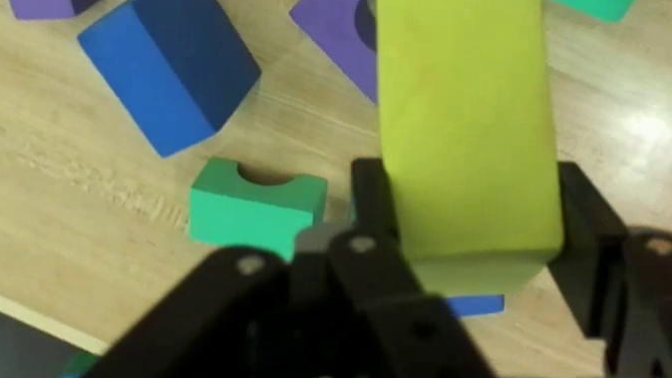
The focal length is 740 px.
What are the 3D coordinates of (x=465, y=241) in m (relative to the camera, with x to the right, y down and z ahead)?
(0.027, 0.011, 0.157)

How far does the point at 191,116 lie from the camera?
35.7 centimetres

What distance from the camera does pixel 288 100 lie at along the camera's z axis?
1.408 feet

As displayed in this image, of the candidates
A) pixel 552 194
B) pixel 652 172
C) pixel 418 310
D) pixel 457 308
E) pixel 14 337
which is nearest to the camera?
pixel 418 310

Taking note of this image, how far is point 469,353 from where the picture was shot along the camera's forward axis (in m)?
0.093

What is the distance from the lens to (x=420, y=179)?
0.161 metres

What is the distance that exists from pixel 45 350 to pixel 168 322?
2389mm

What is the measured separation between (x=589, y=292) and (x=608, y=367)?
0.54 inches

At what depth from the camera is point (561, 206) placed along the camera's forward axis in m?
0.156

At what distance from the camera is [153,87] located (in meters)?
0.351

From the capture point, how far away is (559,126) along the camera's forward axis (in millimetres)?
402

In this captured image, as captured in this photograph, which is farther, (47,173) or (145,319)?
(47,173)

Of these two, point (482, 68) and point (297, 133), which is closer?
point (482, 68)

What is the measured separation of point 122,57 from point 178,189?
0.148 meters

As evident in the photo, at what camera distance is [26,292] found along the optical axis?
56.7 cm

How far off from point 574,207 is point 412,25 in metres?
0.055

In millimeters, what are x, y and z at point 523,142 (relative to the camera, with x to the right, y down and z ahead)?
(41, -10, 160)

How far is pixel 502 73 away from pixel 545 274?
318 mm

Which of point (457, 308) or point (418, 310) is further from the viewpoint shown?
point (457, 308)

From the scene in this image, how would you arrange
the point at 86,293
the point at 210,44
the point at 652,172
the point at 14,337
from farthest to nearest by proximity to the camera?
the point at 14,337 > the point at 86,293 > the point at 652,172 > the point at 210,44

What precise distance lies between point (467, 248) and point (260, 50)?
283 mm

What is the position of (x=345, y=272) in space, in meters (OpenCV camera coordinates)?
(0.001, 0.013, 0.119)

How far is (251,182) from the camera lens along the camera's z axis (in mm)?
442
